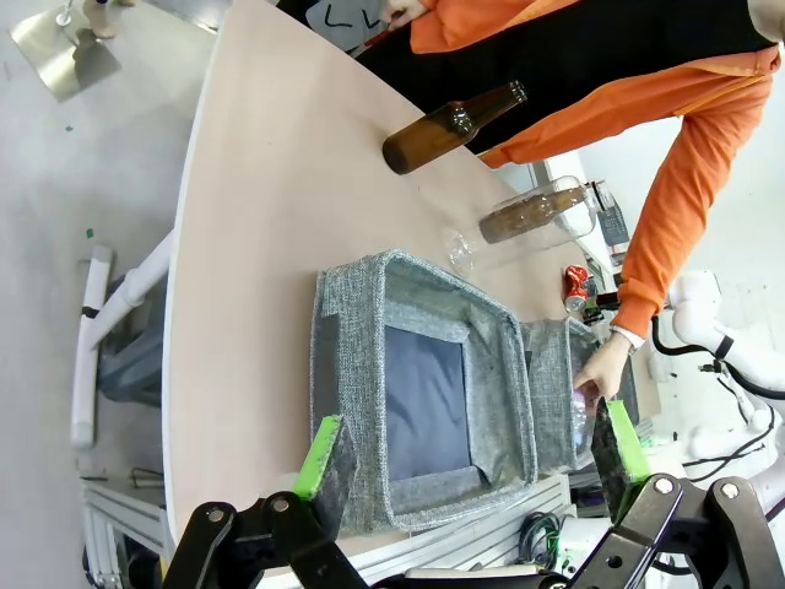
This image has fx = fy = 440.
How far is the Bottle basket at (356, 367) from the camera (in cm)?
35.4
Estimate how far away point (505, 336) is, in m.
0.549
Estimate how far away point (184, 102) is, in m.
1.272
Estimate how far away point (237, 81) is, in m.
0.389
